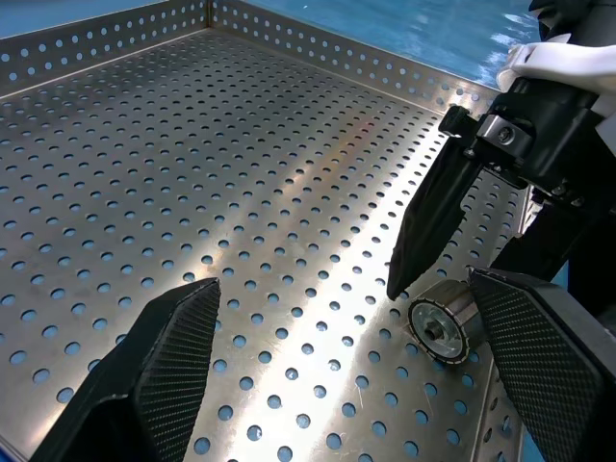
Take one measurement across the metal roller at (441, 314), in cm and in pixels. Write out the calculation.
Real size ≈ 4.5 cm
Edge pixels: (431, 287), (461, 362)
Size in the image = sqrt((461 - 431)^2 + (362 - 287)^2) = 81 px
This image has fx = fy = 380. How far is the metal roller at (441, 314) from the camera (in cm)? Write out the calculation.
Depth = focal length * real size / size in the image = 380 * 4.5 / 81 = 21.1 cm
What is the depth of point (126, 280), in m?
0.233
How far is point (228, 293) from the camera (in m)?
0.236
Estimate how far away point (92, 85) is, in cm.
36.3
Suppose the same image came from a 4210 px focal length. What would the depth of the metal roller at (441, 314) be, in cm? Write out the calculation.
Depth = focal length * real size / size in the image = 4210 * 4.5 / 81 = 233.9 cm
